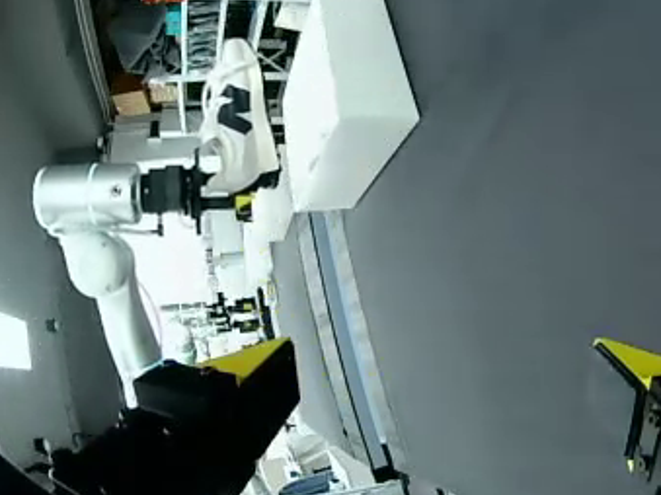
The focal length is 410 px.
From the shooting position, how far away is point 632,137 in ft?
0.89

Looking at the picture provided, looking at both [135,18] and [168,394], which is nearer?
[168,394]

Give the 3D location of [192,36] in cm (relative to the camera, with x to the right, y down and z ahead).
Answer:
(-141.9, -186.8, 333.8)

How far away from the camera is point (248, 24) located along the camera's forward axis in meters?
3.81

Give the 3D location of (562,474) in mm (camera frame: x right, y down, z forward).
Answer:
(268, 307, 407)

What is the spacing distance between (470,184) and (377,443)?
1.06 m

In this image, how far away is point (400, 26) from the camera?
65.2cm

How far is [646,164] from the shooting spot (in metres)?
0.26

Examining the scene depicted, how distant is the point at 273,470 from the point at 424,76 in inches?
193.02

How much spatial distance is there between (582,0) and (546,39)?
0.06 metres

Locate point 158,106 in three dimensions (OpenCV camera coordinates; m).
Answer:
(-2.357, -1.714, 4.851)

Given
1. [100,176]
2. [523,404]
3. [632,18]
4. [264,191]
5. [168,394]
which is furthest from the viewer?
[264,191]

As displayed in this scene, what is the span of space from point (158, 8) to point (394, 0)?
3195 mm

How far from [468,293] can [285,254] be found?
1496mm

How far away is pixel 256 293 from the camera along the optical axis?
4.12 metres

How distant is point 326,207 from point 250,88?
0.36 meters

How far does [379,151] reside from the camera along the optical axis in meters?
0.71

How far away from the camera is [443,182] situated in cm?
58.3

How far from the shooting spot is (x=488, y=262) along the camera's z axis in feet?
1.66

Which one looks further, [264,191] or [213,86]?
[264,191]

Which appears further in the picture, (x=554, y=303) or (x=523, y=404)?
(x=523, y=404)

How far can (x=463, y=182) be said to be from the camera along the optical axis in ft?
1.76

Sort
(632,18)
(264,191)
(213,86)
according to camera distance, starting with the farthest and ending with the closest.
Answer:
1. (264,191)
2. (213,86)
3. (632,18)
